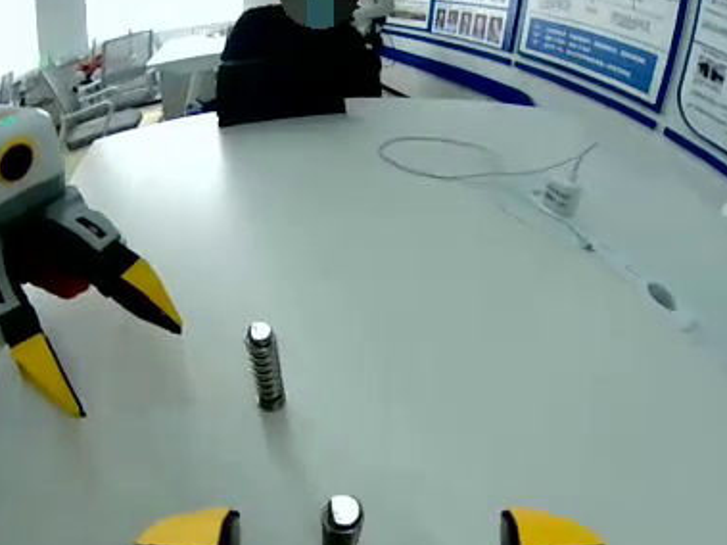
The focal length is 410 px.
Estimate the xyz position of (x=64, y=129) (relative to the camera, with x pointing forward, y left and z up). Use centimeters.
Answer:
(167.4, 163.2, 84.8)

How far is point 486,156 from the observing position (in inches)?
22.81

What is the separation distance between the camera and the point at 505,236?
1.269 feet

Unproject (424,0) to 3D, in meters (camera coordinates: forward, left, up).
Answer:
(3.149, -0.548, 2.584)

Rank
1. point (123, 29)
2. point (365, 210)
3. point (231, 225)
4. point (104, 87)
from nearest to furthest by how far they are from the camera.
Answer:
point (231, 225)
point (365, 210)
point (104, 87)
point (123, 29)

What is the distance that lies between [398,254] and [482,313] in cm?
9.2

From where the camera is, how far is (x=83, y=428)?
18.7 cm

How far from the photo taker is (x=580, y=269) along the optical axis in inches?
14.01

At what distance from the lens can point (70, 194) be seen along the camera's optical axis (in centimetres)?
21.3

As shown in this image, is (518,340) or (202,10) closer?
(518,340)

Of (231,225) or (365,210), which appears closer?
(231,225)

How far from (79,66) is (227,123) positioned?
3.656 metres

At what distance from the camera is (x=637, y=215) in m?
0.494

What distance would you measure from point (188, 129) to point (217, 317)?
19.35 inches

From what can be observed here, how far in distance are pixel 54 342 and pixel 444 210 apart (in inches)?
15.14

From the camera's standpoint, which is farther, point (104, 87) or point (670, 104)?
point (104, 87)

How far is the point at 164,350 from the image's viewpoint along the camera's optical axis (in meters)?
0.243

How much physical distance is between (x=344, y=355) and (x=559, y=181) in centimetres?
34.2

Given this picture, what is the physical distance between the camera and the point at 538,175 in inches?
21.49

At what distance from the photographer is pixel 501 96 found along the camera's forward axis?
2.695m

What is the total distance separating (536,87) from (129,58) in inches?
116.96

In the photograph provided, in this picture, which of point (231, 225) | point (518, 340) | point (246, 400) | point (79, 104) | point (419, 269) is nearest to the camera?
point (246, 400)

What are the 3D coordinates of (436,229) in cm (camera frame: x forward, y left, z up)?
(38.6, -7.0, 4.3)
